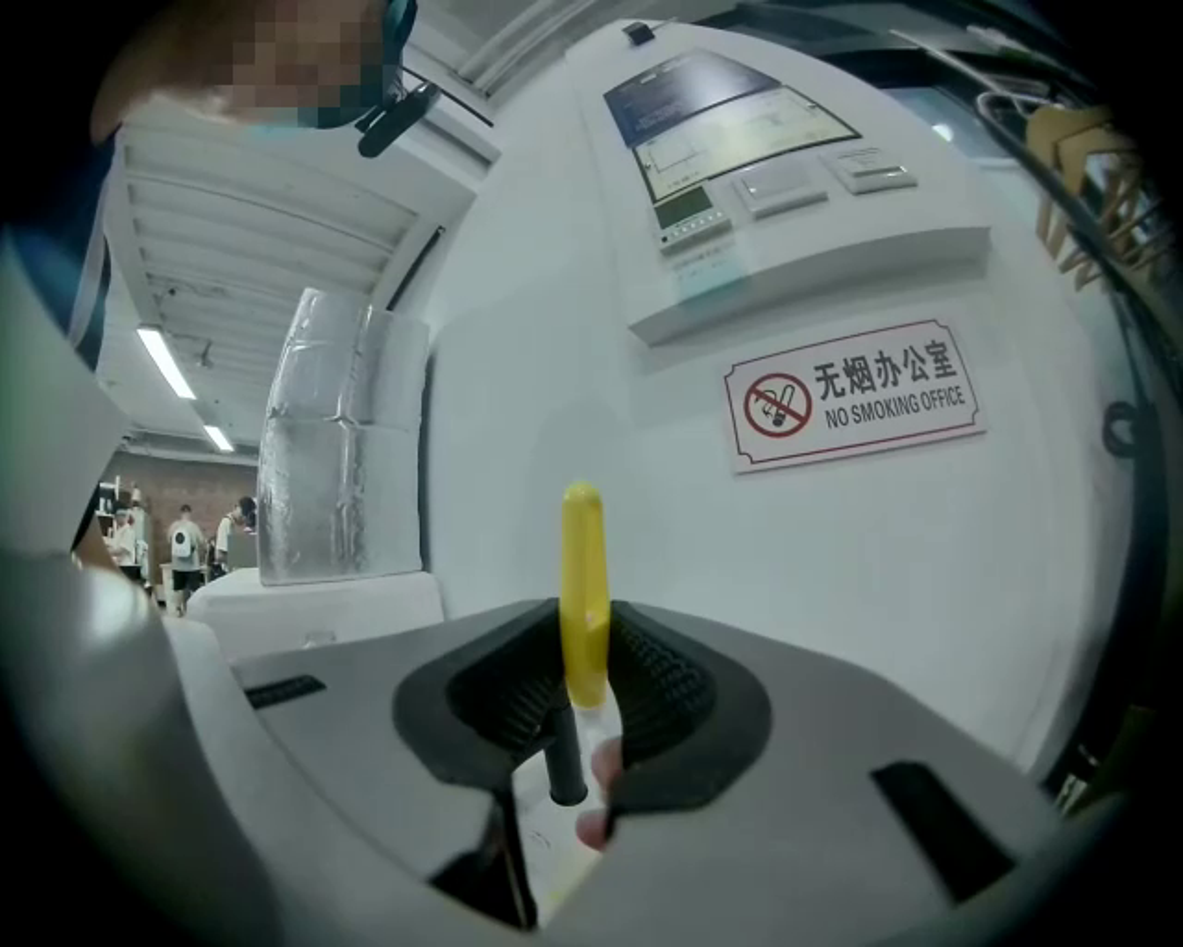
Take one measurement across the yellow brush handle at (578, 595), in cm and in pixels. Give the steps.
Actual size ≈ 1.7 cm
Edges: (561, 595), (607, 595)
Size in pixels = 607 - 561 = 46 px
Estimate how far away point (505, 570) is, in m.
0.44
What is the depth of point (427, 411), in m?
0.69
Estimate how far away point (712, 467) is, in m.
0.27
